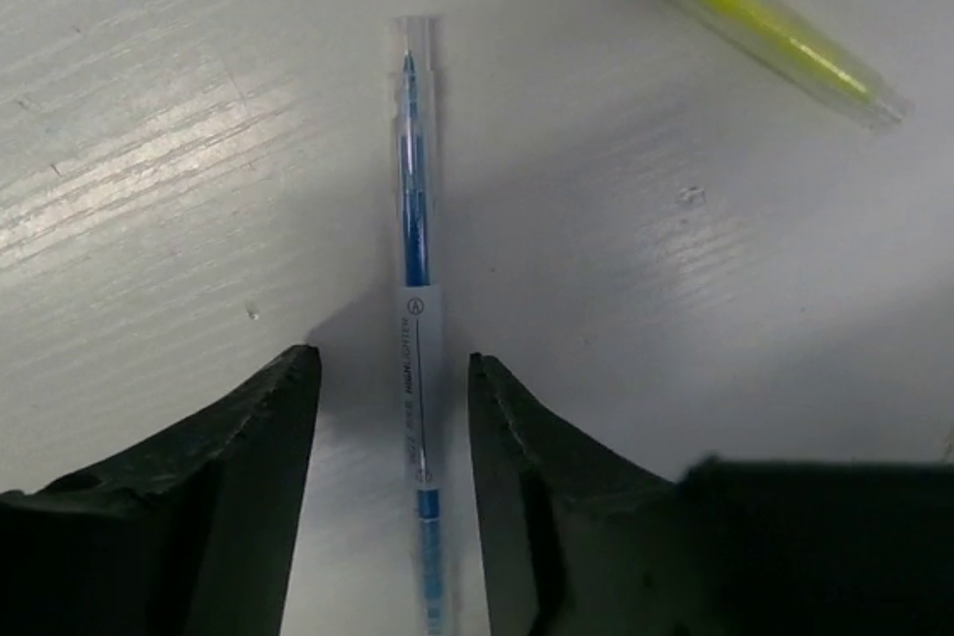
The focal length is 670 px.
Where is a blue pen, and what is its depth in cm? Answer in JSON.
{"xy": [414, 128], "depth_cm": 13.9}
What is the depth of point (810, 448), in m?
0.164
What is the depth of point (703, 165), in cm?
14.5
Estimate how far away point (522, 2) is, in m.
0.134
